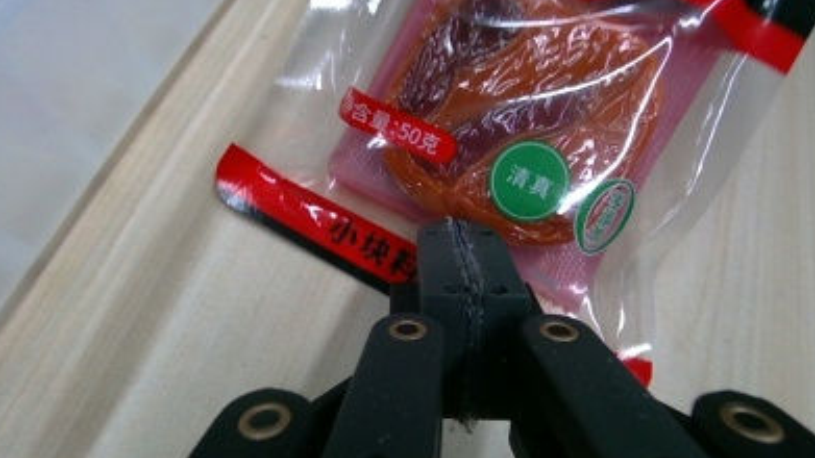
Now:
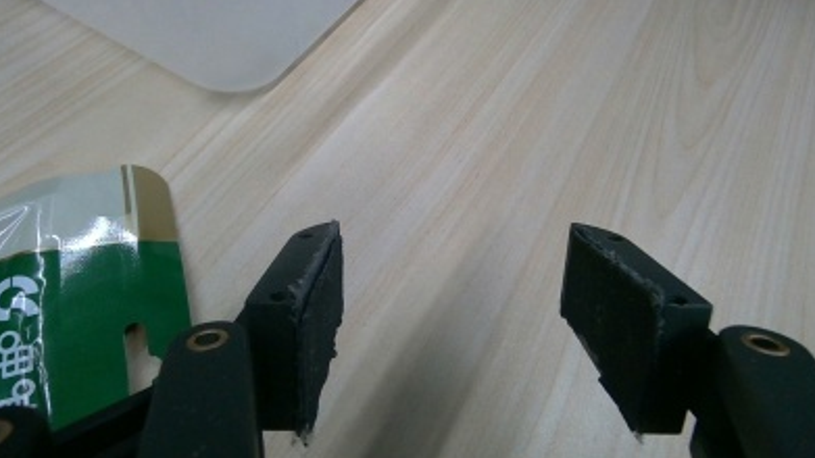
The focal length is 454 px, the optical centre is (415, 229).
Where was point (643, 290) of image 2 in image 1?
on the gripper
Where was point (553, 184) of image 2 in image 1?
out of view
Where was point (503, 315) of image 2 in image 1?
out of view
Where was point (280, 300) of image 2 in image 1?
on the gripper
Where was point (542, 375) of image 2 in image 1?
out of view
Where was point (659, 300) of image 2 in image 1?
on the gripper
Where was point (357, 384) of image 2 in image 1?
out of view
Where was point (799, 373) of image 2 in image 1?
on the gripper
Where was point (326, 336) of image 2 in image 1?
on the gripper
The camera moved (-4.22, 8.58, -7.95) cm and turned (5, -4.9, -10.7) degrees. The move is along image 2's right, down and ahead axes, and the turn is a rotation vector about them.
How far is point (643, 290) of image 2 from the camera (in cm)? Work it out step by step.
In image 1: it moves with the camera, so can't triangulate
Depth by eye: about 7.4 cm
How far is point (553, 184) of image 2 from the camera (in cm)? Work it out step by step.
In image 1: out of view, so can't triangulate
Depth by eye: about 16.9 cm
